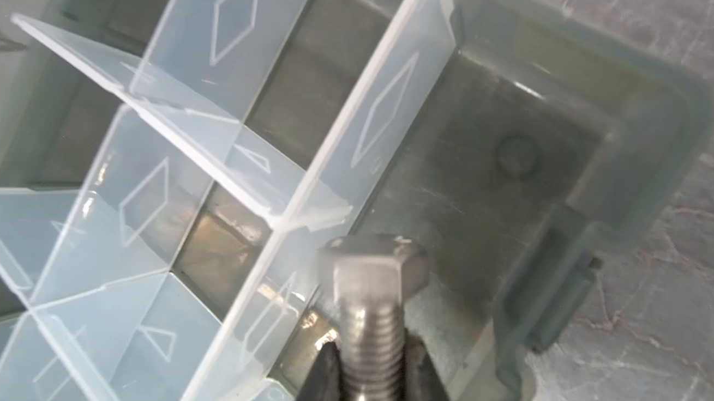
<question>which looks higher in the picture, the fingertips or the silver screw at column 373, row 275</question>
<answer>the silver screw at column 373, row 275</answer>
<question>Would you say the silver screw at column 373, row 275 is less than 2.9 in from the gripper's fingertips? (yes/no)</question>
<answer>yes</answer>
